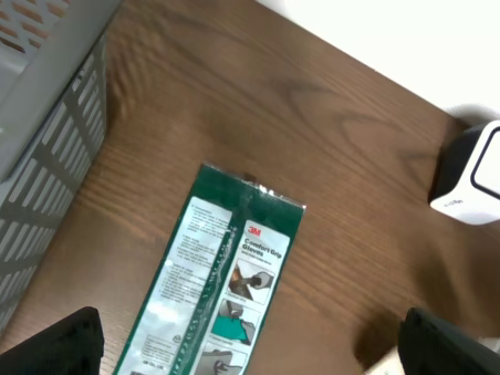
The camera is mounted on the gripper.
the grey basket seen at (0, 59) gripper-relative location:
Left: 26 cm; up: 4 cm; forward: 33 cm.
the green packet seen at (199, 322) horizontal side vs hand:
Left.
camera depth of the green packet seen at (199, 322):
39 cm.
